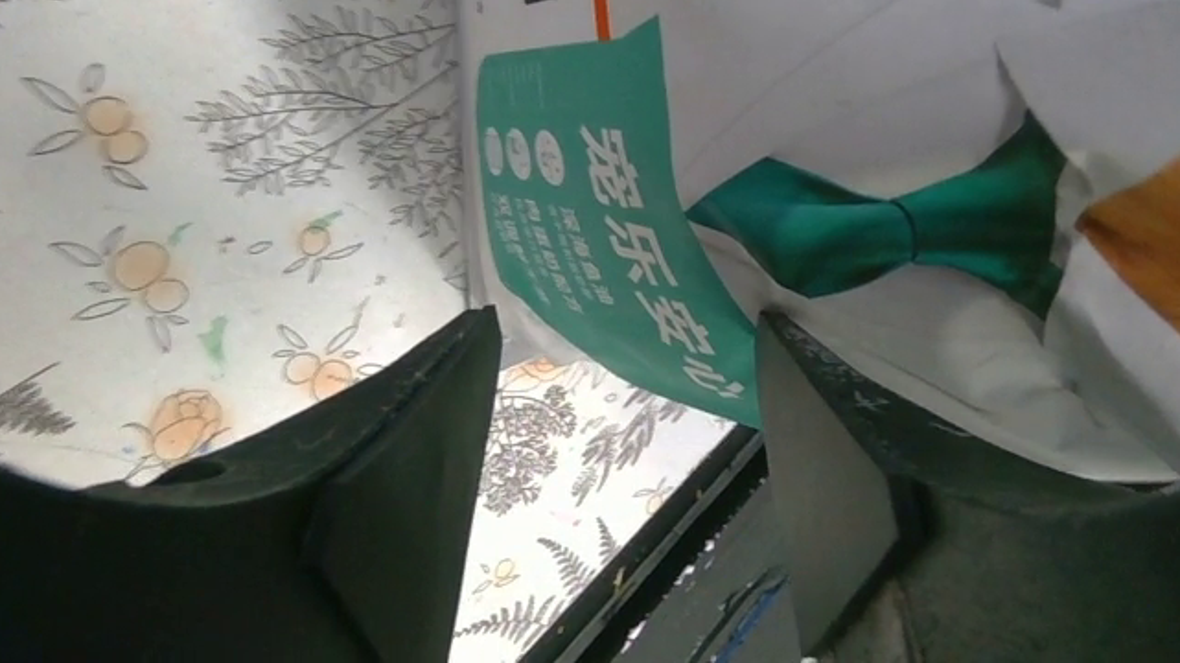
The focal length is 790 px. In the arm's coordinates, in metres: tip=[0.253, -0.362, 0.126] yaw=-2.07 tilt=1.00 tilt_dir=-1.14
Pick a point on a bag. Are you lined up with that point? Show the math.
Bag: pixel (932, 81)
Spot straight below the gripper: (363, 255)
Offset right in the picture: about 0.004 m
Offset up in the picture: about 0.044 m
Picture right, in the arm's axes = (cos(yaw), sin(yaw)) = (cos(-2.07), sin(-2.07)) = (-0.479, -0.878)
Picture up, in the arm's axes = (-sin(yaw), cos(yaw)) = (0.878, -0.479)
Move = offset right * picture right + offset up * picture up = 0.004 * (-0.479, -0.878) + 0.044 * (0.878, -0.479) = (0.037, -0.025) m
Target = tip + move = (0.253, -0.362) + (0.037, -0.025) = (0.290, -0.387) m
Distance to move = sqrt(0.037^2 + (-0.025)^2) = 0.045 m
Lined up (within 0.02 m)? 0.045 >= 0.02, so no
